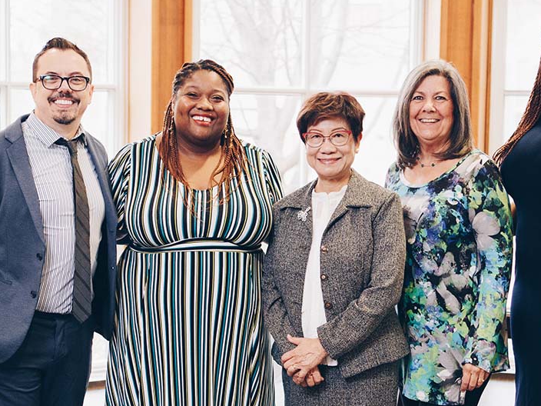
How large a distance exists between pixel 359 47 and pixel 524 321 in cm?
220

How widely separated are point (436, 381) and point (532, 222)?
0.53 m

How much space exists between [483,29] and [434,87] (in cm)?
191

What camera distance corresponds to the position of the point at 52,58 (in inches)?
78.1

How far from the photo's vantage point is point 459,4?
3.54m

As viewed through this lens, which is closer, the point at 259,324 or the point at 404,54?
the point at 259,324

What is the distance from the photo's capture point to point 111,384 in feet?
6.88

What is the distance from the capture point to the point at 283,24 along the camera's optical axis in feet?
12.1

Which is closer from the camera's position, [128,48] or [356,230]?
[356,230]

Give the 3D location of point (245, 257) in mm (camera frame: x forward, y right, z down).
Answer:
(2022, -73, 162)

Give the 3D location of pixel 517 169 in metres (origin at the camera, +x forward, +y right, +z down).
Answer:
(1.97, 0.73, -0.10)

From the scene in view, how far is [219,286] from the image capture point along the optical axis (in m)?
1.98

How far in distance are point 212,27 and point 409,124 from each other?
195 centimetres

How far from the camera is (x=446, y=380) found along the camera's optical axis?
6.06 ft

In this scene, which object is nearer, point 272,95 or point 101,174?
point 101,174

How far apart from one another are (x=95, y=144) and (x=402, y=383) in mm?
1177

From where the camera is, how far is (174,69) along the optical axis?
11.4 feet

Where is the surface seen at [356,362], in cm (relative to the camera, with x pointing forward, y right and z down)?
(183, 23, 43)

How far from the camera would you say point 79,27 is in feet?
11.6

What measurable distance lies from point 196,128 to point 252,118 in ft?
5.71

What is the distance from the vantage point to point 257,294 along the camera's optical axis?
2044 mm
